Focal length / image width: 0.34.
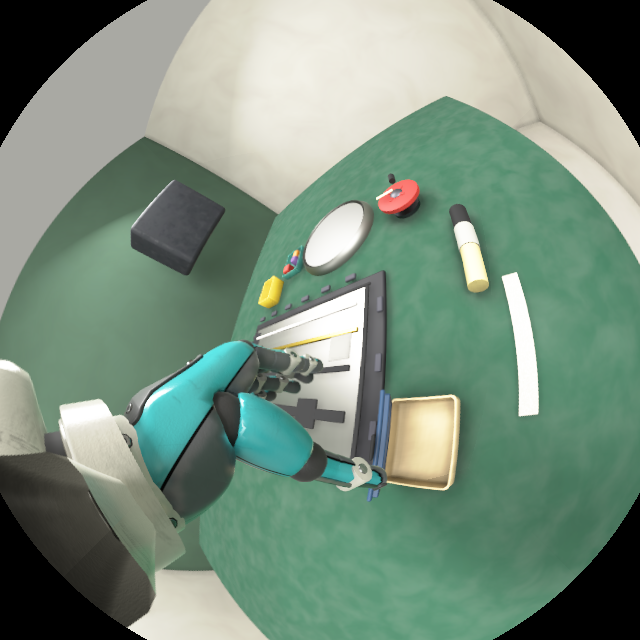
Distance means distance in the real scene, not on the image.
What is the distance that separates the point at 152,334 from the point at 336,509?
1.50 metres

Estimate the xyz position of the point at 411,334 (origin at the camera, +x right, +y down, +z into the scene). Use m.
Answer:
(0.122, 0.019, 0.274)

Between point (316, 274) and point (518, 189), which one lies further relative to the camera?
point (316, 274)

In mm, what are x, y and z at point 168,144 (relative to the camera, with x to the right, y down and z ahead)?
(-1546, -1791, 1332)

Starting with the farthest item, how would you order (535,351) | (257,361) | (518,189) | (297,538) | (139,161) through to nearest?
(139,161), (297,538), (518,189), (535,351), (257,361)

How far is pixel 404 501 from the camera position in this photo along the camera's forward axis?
17.8cm

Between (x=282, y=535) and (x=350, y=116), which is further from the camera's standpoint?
(x=350, y=116)

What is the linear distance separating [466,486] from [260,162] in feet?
7.71

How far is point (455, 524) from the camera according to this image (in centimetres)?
12.3

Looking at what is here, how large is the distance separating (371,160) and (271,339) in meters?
0.65

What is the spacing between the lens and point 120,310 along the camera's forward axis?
103.4 cm

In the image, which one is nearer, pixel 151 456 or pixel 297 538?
pixel 151 456

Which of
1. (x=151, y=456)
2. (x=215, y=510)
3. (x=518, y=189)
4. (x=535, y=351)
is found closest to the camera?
(x=151, y=456)

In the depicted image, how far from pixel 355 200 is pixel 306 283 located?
0.25m

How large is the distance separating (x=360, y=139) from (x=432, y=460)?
2033 mm

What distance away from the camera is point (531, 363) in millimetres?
142

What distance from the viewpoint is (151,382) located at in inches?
43.27

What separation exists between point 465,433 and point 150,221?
1457 mm

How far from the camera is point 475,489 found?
13.2 cm

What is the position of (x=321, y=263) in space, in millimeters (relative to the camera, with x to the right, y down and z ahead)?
(3, -129, 490)

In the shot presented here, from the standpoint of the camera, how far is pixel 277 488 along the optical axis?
0.33 meters

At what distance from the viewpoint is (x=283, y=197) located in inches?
79.78

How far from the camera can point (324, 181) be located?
0.81 m
